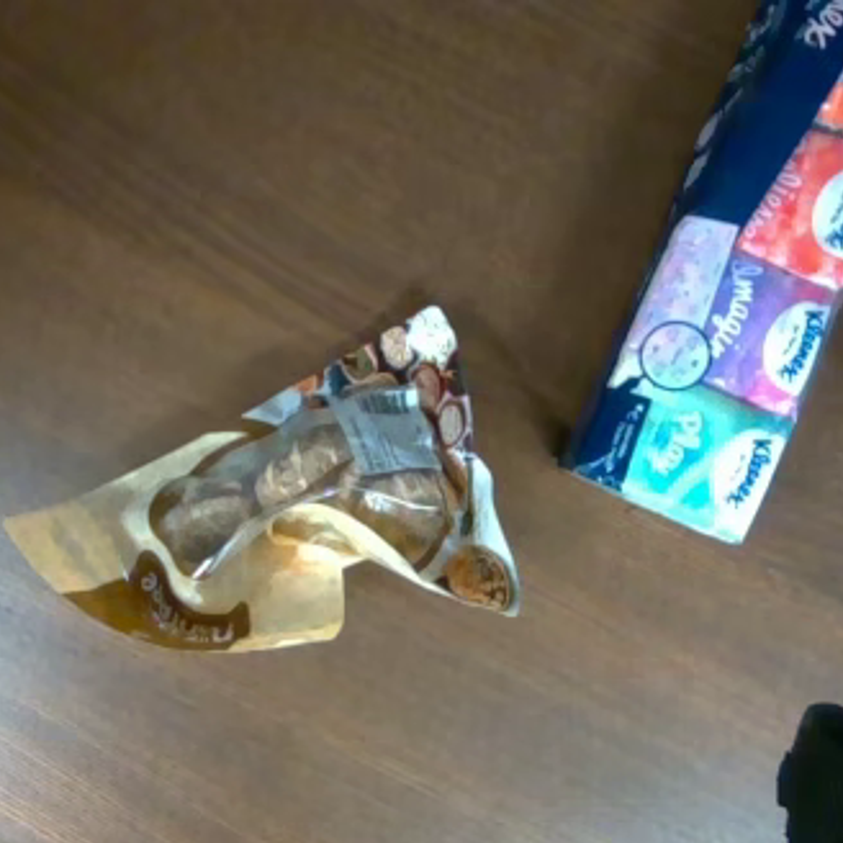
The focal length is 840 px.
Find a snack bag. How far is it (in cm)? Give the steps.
Position in the image: (201, 551)
Endpoints: (129, 634), (477, 457)
Span in pixels = √((477 - 129)² + (634 - 457)²) = 390 px
Real span ≈ 16.3 cm
Distance = focal length · real span / span in pixels = 840 · 16.3 / 390 = 35.1 cm
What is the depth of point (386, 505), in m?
0.34
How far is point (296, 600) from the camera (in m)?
0.36
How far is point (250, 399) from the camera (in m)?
0.39
